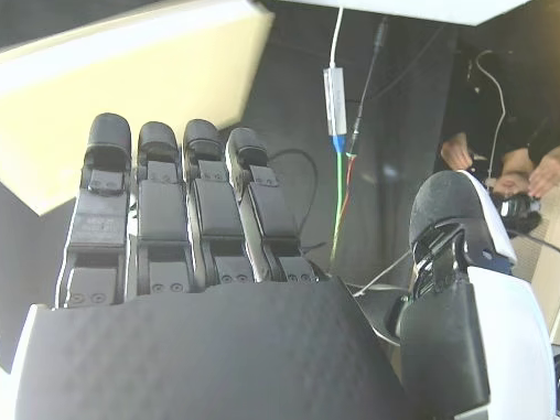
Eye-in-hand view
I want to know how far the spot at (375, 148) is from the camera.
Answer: I'd say 82.0 cm.
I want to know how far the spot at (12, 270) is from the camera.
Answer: I'd say 49.6 cm.
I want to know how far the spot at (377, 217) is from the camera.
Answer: I'd say 89.2 cm.
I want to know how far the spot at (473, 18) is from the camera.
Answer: I'd say 37.1 cm.
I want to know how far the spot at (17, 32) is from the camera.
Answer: I'd say 45.2 cm.
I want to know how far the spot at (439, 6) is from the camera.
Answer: I'd say 35.0 cm.
